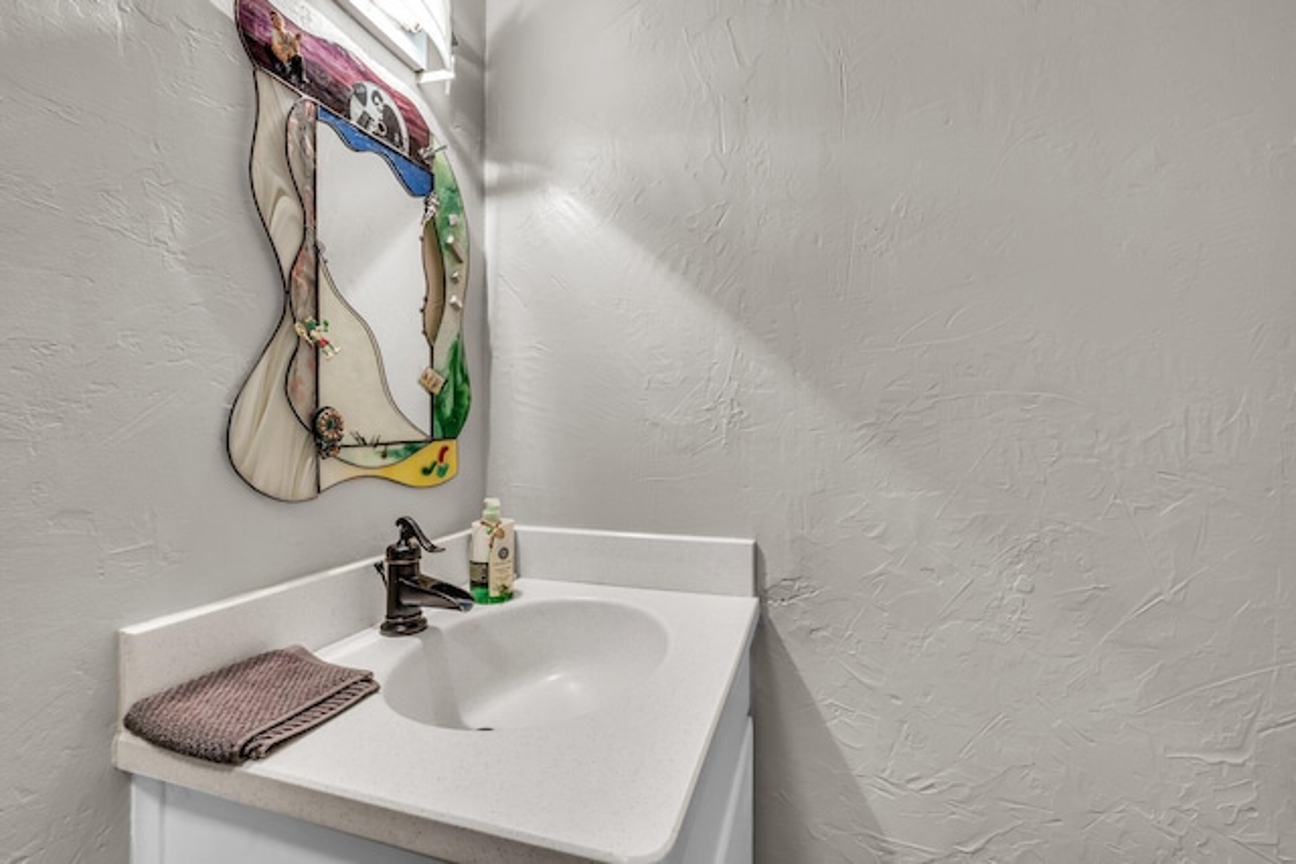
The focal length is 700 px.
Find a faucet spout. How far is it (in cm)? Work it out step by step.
Location: (414, 583)
Edge pixels: (403, 516), (422, 630)
Span in pixels = √((422 − 403)² + (630 − 516)²) = 116 px
True span ≈ 16.5 cm
Depth = focal length × true span ÷ span in pixels = 700 × 16.5 ÷ 116 = 99.6 cm
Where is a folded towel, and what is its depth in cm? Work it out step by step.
Location: (248, 705)
Edge pixels: (132, 731), (371, 676)
Span in pixels = √((371 − 132)² + (731 − 676)²) = 245 px
True span ≈ 26.0 cm
Depth = focal length × true span ÷ span in pixels = 700 × 26.0 ÷ 245 = 74.3 cm
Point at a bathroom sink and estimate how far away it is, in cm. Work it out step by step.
Location: (525, 664)
Edge pixels: (381, 690), (667, 638)
Span in pixels = √((667 − 381)² + (690 − 638)²) = 291 px
True span ≈ 45.7 cm
Depth = focal length × true span ÷ span in pixels = 700 × 45.7 ÷ 291 = 109.9 cm
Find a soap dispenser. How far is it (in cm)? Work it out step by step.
Location: (491, 555)
Edge pixels: (491, 498), (491, 601)
Span in pixels = 601 − 498 = 103 px
True span ≈ 17.4 cm
Depth = focal length × true span ÷ span in pixels = 700 × 17.4 ÷ 103 = 118.3 cm
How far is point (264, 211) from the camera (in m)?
0.878
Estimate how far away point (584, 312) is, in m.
1.282
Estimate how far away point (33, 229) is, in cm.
68.2
